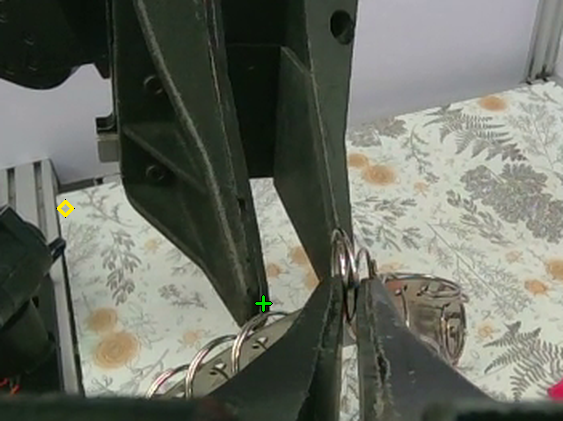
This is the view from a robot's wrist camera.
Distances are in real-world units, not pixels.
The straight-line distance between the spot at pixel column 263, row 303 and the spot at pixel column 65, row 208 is 0.620 m.
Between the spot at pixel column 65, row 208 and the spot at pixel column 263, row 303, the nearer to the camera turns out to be the spot at pixel column 263, row 303.
